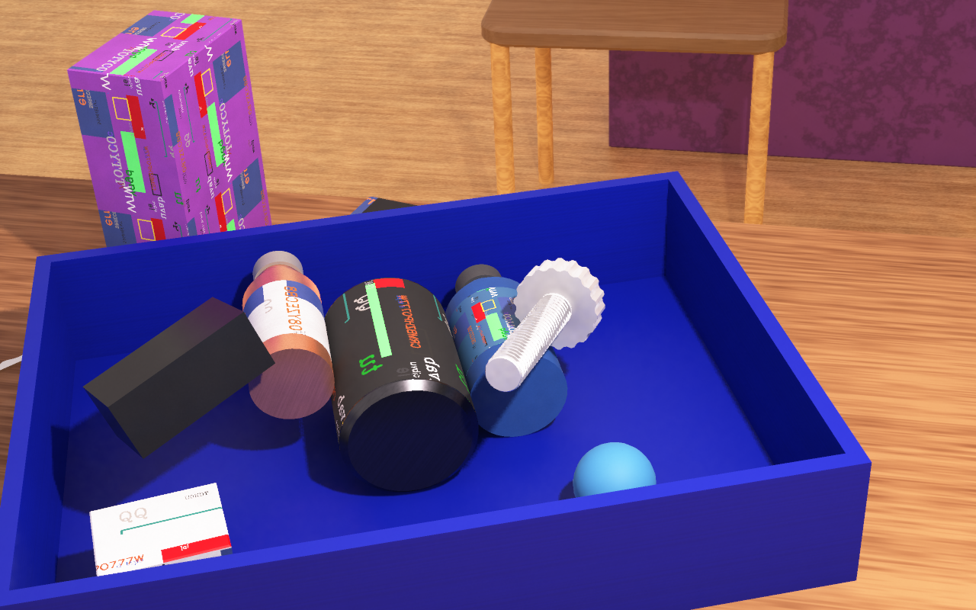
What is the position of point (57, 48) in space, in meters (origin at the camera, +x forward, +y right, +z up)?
(3.266, -0.988, 0.589)

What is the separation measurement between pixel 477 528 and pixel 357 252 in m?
0.293

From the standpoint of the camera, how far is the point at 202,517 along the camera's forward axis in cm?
68.8

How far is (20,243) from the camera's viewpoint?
1021 millimetres

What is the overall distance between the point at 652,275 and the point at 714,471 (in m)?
0.200

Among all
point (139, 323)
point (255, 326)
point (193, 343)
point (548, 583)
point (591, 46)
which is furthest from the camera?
point (591, 46)

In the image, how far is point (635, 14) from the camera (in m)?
2.063

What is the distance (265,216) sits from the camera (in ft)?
3.198

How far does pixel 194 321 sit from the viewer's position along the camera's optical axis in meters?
0.740

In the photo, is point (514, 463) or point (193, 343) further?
point (514, 463)

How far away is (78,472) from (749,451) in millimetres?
373

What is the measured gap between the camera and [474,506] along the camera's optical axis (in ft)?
2.479

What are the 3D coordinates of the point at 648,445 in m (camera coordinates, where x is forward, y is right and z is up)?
(0.792, 0.089, -0.078)

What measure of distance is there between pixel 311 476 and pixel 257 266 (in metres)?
0.139

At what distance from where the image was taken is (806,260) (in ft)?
3.126

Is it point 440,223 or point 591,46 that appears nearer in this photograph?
point 440,223

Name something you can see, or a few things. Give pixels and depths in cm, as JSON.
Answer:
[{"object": "block", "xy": [179, 375], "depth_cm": 70.9}, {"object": "bolt", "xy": [550, 314], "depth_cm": 75.1}]

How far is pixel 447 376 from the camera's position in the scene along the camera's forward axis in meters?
0.744
